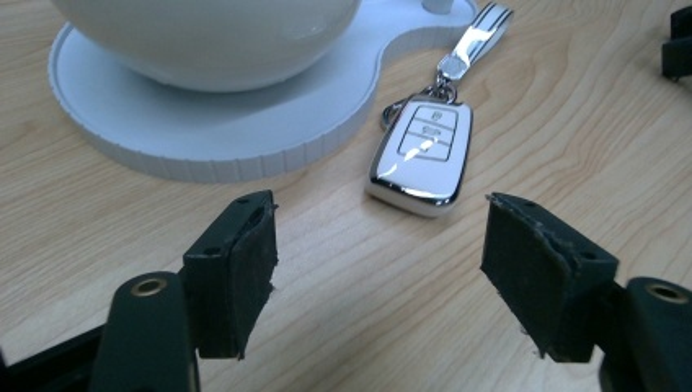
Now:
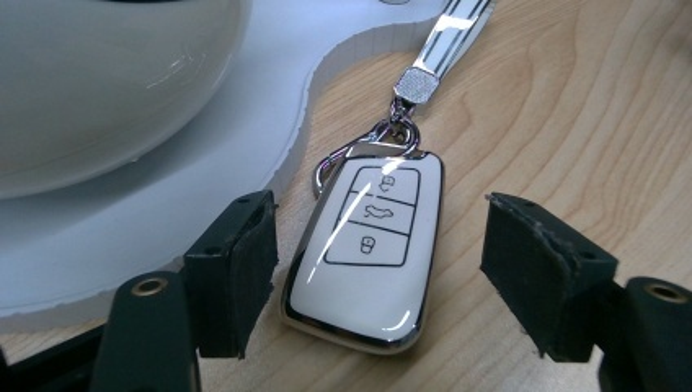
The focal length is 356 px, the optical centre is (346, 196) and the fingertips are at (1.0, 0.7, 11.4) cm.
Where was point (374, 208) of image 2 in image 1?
[428, 128]
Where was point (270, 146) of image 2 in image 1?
[353, 93]
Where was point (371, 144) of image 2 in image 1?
[424, 96]
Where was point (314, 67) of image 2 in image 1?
[383, 47]
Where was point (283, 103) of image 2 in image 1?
[363, 67]
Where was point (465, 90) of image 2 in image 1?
[486, 77]
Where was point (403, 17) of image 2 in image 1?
[444, 22]
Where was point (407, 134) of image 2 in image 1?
[447, 94]
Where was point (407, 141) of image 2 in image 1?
[447, 97]
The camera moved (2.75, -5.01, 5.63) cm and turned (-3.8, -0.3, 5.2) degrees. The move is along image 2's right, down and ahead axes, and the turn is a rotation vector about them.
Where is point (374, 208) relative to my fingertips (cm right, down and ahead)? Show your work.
Same point in image 1: (428, 128)
Lens distortion: small
With the camera's turn undone = (428, 128) rotated by (3.8, 0.3, -5.2) degrees = (424, 96)
Shift in y = 96 − 208 = -112 px
Pixels from centre = 96 − 196 = -100 px
Depth = (focal length × move down − pixels from centre × move ahead) ÷ shift = (356 × (-5.01) − (-100) × 5.63) ÷ (-112) = (-1783.56 − (-563)) ÷ (-112) = -1220.56 ÷ (-112) = 10.9 cm
Right of the camera = (x − centre x) × depth ÷ focal length = (374 − 346) × 10.9 ÷ 356 = 0.9 cm
Down from the camera = (y − centre y) × depth ÷ focal length = (208 − 196) × 10.9 ÷ 356 = 0.4 cm
Offset = (right, down, depth) − fingertips = (0.9, 0.4, 10.9) − (1.0, 0.7, 11.4) = (-0.1, -0.3, -0.5) cm
If I closed now, would that point be between the fingertips? yes
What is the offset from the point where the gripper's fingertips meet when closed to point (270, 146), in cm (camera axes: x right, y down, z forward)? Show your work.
Same point in image 1: (353, 93)
Lens distortion: small
With the camera's turn undone = (353, 93) rotated by (3.8, 0.3, -5.2) degrees = (344, 67)
Shift in y = 67 − 146 = -79 px
Pixels from centre = 67 − 196 = -129 px
Depth = (focal length × move down − pixels from centre × move ahead) ÷ shift = (356 × (-5.01) − (-129) × 5.63) ÷ (-79) = (-1783.56 − (-726.27)) ÷ (-79) = -1057.29 ÷ (-79) = 13.4 cm
Right of the camera = (x − centre x) × depth ÷ focal length = (270 − 346) × 13.4 ÷ 356 = -2.9 cm
Down from the camera = (y − centre y) × depth ÷ focal length = (146 − 196) × 13.4 ÷ 356 = -1.9 cm
Offset = (right, down, depth) − fingertips = (-2.9, -1.9, 13.4) − (1.0, 0.7, 11.4) = (-3.9, -2.6, 2.0) cm
If I closed now, would that point be between the fingertips? no
